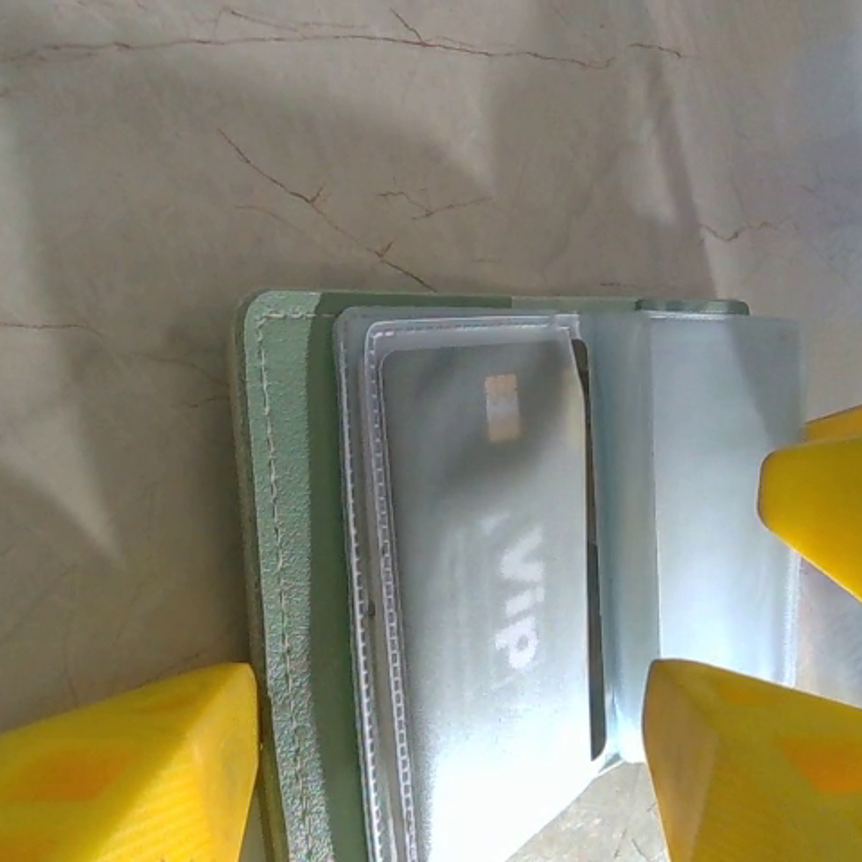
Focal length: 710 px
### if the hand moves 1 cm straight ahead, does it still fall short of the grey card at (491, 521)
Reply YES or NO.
YES.

